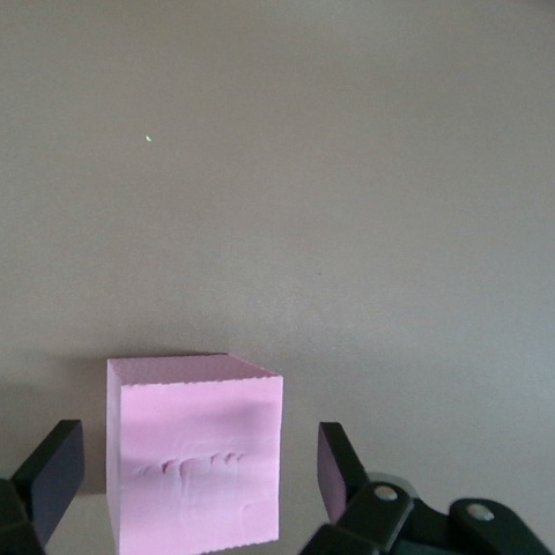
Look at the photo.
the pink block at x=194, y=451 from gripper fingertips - 0.6 cm
